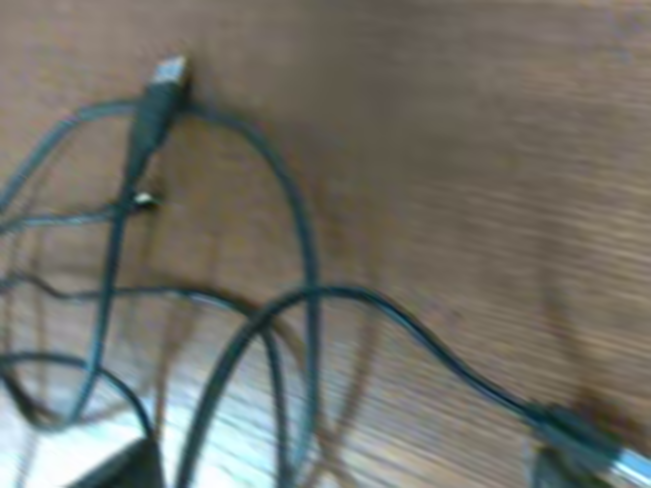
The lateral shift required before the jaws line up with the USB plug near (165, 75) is 7.0cm left.
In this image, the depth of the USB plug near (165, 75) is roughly 20.8cm.
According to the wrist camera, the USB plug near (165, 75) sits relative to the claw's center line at 4.9cm up.
